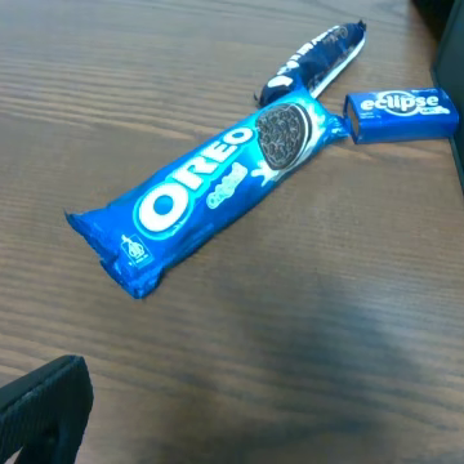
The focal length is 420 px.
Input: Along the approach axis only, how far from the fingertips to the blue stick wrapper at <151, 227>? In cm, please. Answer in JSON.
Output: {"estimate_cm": 12.2}
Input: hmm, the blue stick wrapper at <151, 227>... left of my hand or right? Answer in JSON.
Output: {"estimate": "left"}
